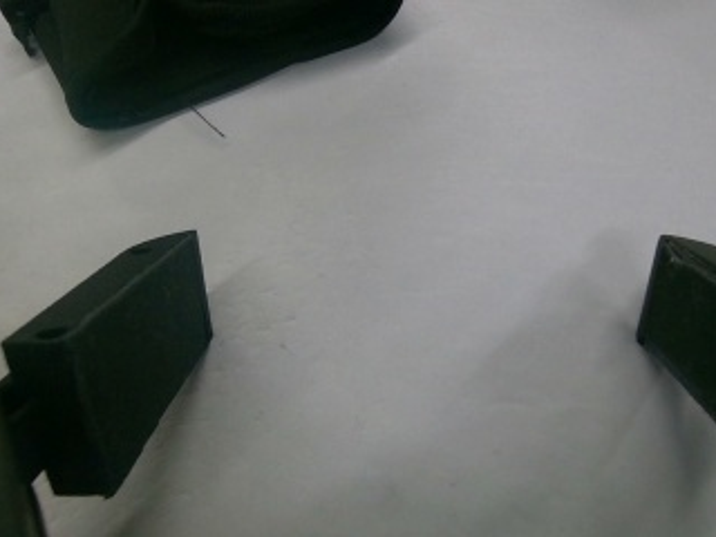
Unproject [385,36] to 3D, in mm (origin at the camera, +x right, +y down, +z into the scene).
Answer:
(8, -64, 133)

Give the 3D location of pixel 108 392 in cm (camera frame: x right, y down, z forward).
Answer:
(-3.2, 1.6, 6.5)

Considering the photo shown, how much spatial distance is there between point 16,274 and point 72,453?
61 mm

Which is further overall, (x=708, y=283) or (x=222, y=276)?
(x=222, y=276)

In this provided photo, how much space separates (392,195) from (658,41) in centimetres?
9.2

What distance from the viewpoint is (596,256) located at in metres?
0.10

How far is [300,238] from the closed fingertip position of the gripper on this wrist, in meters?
0.03

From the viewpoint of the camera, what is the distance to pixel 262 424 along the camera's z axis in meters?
0.09

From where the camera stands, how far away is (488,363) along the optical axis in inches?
3.74

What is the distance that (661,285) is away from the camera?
81 millimetres

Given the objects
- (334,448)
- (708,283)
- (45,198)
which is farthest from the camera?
(45,198)

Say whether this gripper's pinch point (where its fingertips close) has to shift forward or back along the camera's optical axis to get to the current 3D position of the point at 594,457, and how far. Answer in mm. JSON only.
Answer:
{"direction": "back", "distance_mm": 20}

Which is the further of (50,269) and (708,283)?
(50,269)

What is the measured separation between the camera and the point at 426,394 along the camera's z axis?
0.305ft

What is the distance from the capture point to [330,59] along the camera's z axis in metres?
0.13

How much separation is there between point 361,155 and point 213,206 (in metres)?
0.04

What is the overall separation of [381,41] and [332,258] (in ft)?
0.22

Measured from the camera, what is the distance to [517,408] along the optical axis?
9.1 cm

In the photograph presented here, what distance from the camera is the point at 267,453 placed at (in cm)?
9.0

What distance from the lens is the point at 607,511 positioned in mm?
83

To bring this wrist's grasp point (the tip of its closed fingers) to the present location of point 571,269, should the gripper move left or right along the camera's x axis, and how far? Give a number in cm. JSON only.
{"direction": "right", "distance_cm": 3.4}

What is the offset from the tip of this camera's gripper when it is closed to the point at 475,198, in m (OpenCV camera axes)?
(0.015, -0.012, 0.004)

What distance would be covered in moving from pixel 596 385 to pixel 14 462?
9.1cm

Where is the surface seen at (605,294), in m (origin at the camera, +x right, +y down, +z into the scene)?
(0.053, 0.006, 0.100)

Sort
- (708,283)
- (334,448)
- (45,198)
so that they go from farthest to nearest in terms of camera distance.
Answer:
(45,198), (334,448), (708,283)

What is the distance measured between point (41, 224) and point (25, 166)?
17 millimetres
